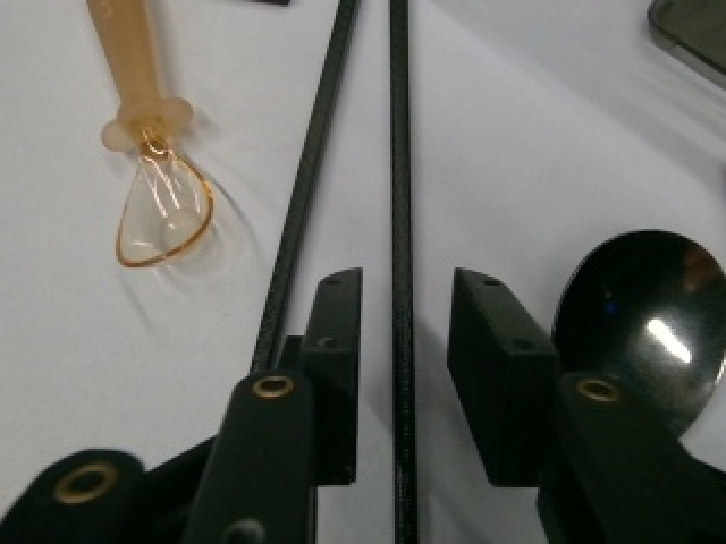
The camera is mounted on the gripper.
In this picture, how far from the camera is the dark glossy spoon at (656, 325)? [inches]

4.0

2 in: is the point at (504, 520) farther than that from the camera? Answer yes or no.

Yes.

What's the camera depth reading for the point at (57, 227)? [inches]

5.4

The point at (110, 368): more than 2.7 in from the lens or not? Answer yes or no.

Yes.

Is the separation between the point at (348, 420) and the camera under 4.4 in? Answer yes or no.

Yes.

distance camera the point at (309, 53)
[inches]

6.2

